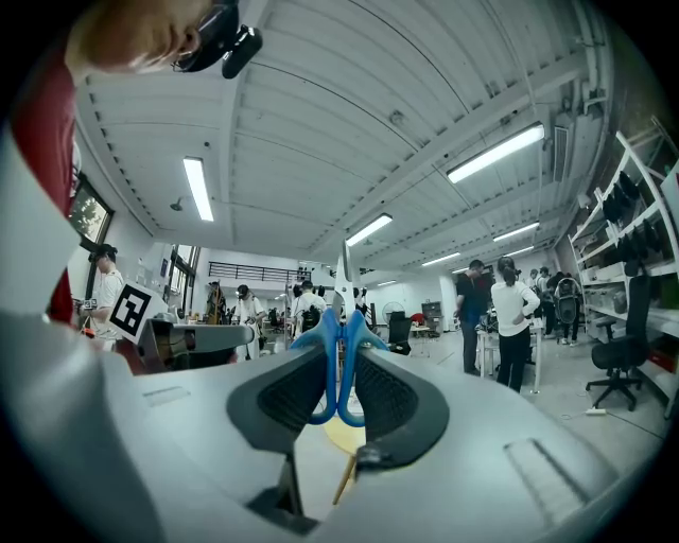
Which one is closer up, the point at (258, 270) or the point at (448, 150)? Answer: The point at (448, 150)
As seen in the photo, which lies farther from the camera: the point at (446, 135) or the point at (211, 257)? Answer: The point at (211, 257)
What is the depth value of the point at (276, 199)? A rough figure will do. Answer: 7 feet
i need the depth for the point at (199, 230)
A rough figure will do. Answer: 9 feet
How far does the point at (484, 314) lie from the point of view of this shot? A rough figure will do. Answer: 5 feet
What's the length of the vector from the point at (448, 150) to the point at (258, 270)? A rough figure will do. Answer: 23 feet
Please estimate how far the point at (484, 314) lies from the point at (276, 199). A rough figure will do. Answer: 11 feet
